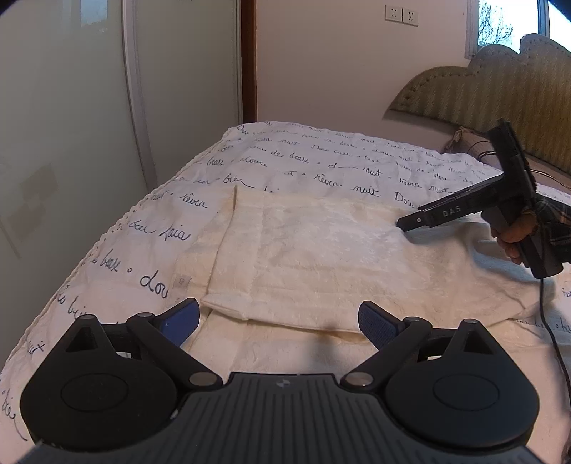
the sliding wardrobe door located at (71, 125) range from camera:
43 cm.
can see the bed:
Yes.
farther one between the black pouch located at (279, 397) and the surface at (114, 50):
No black pouch in this image.
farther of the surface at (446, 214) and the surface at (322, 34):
The surface at (322, 34).
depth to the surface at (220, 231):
27 cm.
